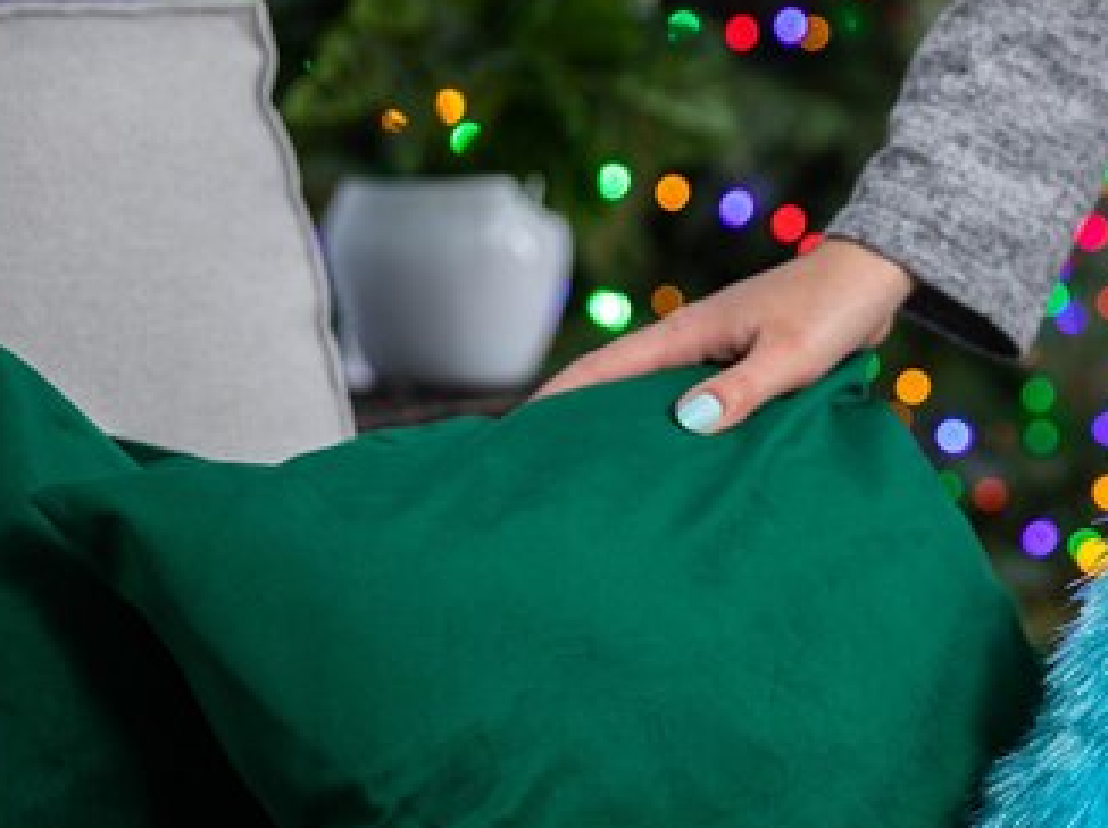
closest to cam between the point at x=131, y=809 and the white vase?
A. the white vase
B. the point at x=131, y=809
B.
The point at x=35, y=155 is how far from the camera?
A. 1.74 m
B. 1.05 m
A.
please estimate depth for the point at x=796, y=83
A. 3.55 m
B. 7.03 m
A.
Distance between the white vase at x=448, y=277 and the point at x=796, y=83 please
A. 1.39 m
B. 2.28 m
C. 0.85 m
D. 3.75 m
C.
In this picture, how far from the camera is the point at x=874, y=652?
A. 4.51 m
B. 0.91 m
C. 1.56 m
D. 2.65 m
C.
